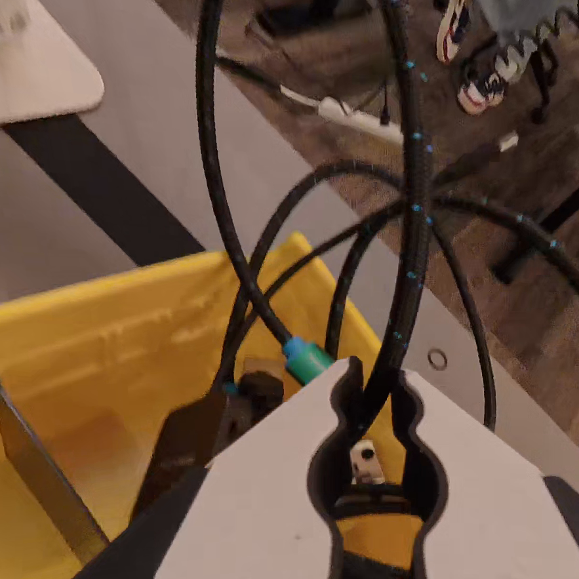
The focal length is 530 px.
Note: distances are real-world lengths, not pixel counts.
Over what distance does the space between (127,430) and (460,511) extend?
9.61 inches

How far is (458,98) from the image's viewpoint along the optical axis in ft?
7.313

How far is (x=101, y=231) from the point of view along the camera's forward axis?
36.6 cm

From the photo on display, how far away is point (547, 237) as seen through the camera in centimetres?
17.3

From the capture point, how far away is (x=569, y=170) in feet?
7.706

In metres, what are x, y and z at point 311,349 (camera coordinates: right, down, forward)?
(0.008, 0.021, 0.175)

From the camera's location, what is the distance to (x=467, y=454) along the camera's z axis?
9.1 centimetres

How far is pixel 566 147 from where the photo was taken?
244.4 cm

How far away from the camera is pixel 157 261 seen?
0.368 m

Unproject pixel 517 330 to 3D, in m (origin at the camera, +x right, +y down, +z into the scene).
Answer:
(0.723, 0.127, 1.599)

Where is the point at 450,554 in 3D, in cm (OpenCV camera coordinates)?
(2.3, 3.9, 6.9)

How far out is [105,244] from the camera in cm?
36.1

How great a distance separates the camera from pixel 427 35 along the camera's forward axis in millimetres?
2389
